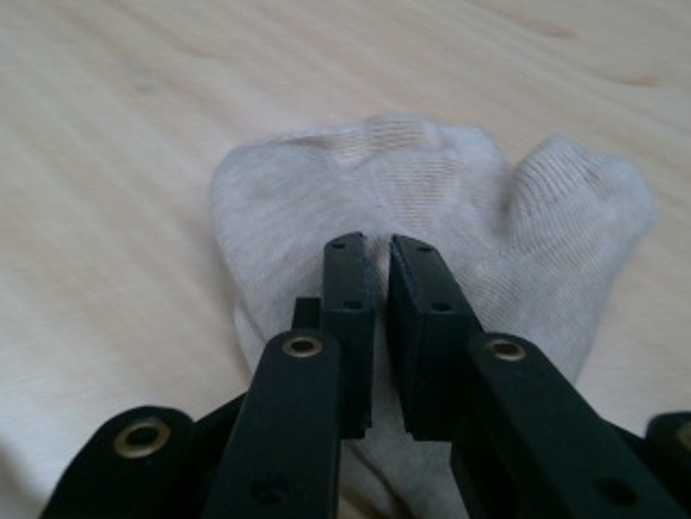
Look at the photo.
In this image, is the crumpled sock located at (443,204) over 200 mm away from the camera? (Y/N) N
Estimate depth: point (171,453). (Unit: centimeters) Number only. 5.5
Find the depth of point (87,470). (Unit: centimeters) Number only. 5.2
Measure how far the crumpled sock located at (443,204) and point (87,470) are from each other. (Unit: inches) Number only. 3.4
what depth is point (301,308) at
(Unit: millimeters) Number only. 85
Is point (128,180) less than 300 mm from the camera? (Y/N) Y
